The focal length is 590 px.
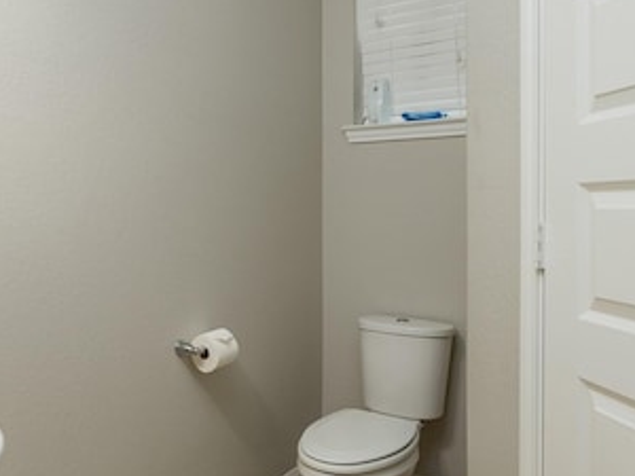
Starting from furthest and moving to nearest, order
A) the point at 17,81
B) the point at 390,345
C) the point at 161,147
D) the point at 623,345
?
the point at 390,345 > the point at 161,147 > the point at 17,81 > the point at 623,345

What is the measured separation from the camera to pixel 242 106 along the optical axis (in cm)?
209

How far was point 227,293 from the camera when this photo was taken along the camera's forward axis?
2.05 metres

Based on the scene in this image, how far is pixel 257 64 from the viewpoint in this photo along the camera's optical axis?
216 centimetres

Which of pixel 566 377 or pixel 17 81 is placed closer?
pixel 566 377

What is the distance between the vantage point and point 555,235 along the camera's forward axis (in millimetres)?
1159

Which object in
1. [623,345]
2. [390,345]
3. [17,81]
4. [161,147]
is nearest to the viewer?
[623,345]

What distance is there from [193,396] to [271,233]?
0.66 m

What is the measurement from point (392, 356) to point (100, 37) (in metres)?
1.46

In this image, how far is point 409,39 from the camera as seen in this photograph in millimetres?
2395

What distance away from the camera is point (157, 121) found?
1.76m

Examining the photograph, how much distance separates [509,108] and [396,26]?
51.1 inches

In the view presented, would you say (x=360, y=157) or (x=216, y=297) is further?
(x=360, y=157)

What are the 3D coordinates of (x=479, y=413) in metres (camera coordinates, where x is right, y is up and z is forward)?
(0.38, -0.41, 1.42)

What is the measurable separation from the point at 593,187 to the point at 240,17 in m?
1.44

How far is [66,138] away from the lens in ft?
4.94

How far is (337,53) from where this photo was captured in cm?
250

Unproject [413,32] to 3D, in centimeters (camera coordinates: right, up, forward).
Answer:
(39, 85, 238)

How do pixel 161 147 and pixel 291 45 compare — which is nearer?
pixel 161 147

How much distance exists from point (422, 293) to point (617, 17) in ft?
4.87

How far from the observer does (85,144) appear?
1554mm

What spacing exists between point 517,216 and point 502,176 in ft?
0.35

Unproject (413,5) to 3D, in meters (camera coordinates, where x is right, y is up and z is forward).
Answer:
(0.39, 0.96, 2.37)
